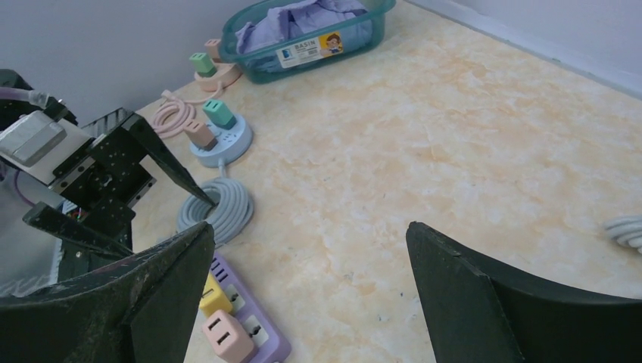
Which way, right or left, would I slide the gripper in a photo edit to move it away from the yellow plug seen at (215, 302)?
right

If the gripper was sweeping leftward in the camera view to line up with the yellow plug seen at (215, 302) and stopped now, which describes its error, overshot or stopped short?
stopped short

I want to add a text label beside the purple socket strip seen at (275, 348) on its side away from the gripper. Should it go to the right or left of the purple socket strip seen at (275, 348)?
left

